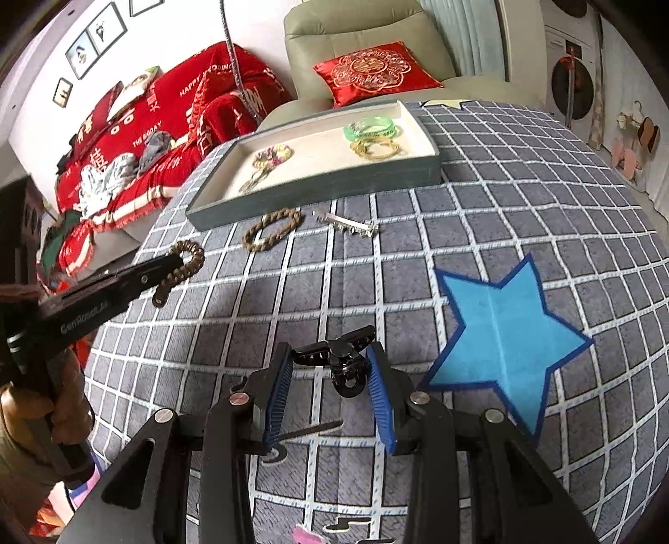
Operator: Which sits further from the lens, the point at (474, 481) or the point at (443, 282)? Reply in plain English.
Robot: That's the point at (443, 282).
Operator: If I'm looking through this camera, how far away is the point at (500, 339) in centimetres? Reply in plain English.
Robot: 13.3 centimetres from the camera.
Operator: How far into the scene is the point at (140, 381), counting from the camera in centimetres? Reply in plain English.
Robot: Its depth is about 19.2 centimetres.
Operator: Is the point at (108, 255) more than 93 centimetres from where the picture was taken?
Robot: yes
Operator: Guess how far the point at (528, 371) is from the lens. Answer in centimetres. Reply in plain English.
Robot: Around 11.5 centimetres.
